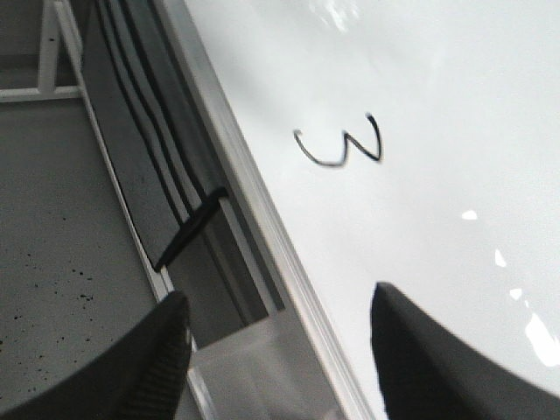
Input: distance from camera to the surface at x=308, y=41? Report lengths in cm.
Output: 32.3 cm
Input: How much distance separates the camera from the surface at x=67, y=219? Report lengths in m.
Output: 1.039 m
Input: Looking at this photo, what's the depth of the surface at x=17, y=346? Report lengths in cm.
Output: 88.9 cm
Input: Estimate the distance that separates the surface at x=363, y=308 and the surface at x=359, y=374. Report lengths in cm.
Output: 4.5 cm
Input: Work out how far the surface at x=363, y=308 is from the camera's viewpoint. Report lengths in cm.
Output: 29.4 cm
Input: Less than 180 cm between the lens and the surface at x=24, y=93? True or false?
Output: True
